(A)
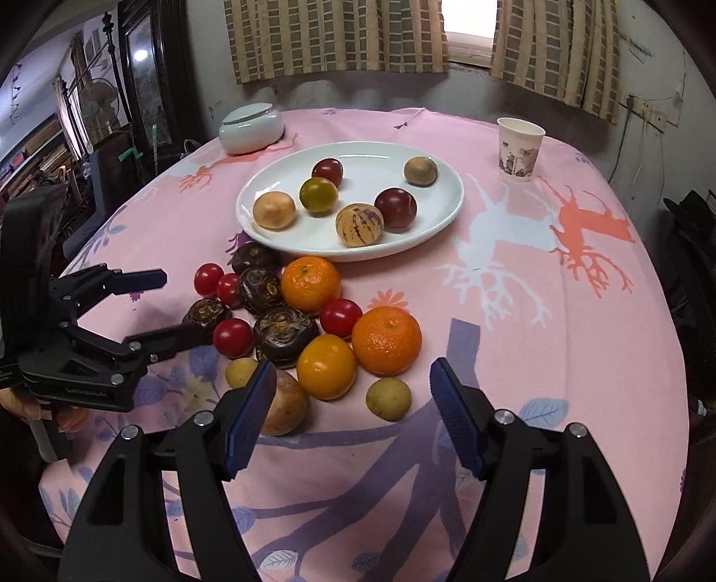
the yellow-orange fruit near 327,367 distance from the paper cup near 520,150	36 centimeters
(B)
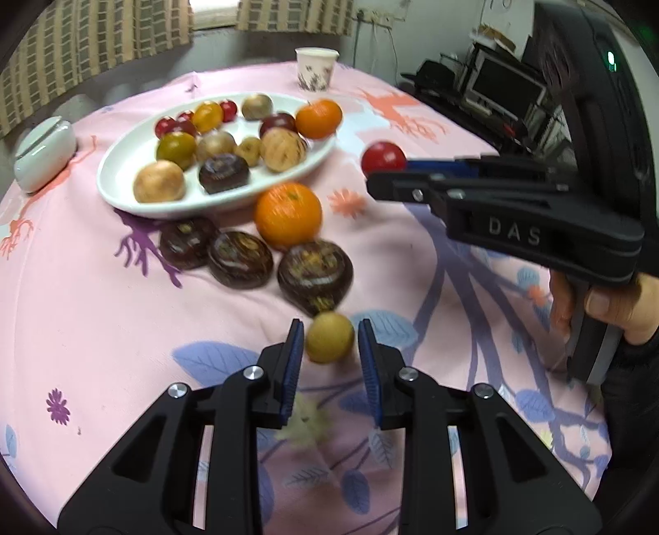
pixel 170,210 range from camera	14 centimeters
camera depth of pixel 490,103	105 centimeters
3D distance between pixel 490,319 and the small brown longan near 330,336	13 centimeters
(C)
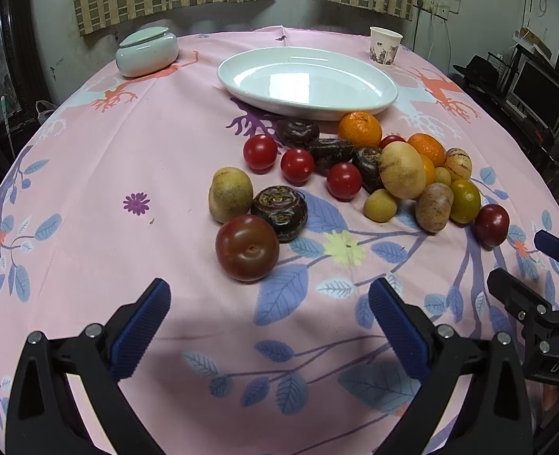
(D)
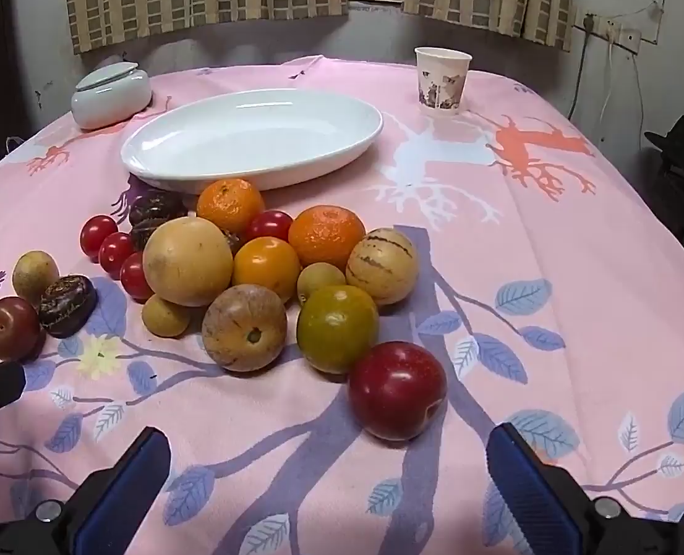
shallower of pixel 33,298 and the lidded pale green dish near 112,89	Pixel 33,298
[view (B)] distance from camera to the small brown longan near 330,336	12 centimeters
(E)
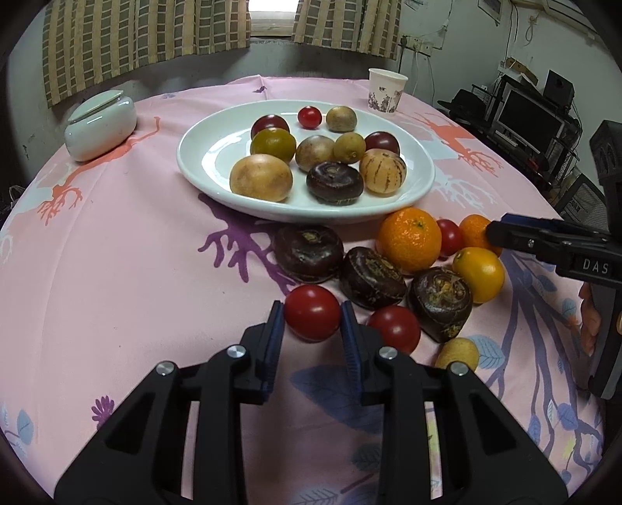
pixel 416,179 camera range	20 centimeters
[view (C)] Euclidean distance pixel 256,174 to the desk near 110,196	14 centimeters
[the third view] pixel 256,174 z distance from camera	21 centimeters
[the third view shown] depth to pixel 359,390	12 centimeters
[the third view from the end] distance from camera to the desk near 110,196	19 centimeters
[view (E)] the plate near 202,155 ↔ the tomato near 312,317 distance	19 centimeters
